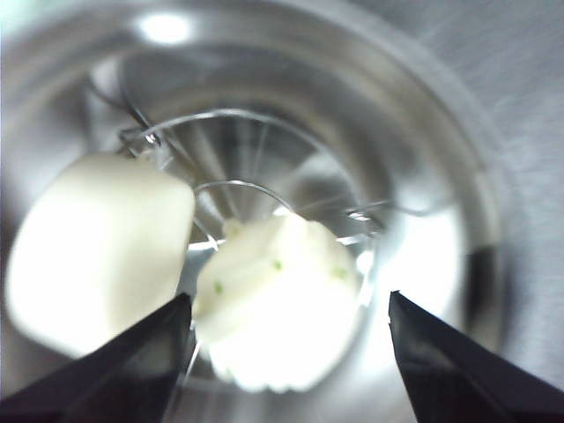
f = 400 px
Query: Could you tell me the side and height adjustment to line the gripper up with the smooth block located at x=98, y=247? Use a full sentence.
Result: The lateral and vertical move bringing the gripper in line with the smooth block located at x=98, y=247 is 0.051 m left and 0.025 m up.
